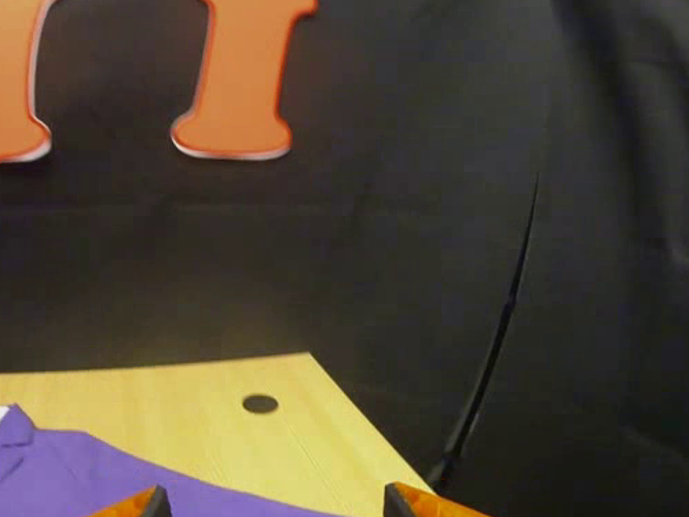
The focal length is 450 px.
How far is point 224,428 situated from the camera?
0.527 meters

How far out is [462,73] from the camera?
0.624m

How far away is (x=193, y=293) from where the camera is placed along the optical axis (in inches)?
24.32

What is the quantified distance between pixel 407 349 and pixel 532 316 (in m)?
0.256

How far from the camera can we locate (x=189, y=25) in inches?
17.14

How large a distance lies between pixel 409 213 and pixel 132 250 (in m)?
0.424

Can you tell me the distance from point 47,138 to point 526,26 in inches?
30.22

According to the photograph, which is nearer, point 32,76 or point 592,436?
point 32,76

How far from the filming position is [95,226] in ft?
1.642

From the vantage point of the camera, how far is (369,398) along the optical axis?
85.1cm

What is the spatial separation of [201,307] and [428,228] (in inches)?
15.56

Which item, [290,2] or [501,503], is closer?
[290,2]

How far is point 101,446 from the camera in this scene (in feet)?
1.381

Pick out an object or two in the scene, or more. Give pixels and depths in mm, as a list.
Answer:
- wooden table [209,403]: 581 mm

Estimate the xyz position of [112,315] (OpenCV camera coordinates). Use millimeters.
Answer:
(-336, 90, 574)

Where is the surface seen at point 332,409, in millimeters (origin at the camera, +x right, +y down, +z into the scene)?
(-13, 249, 616)

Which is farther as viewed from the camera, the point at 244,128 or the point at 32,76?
the point at 244,128

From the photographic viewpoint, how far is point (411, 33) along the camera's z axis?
564 millimetres
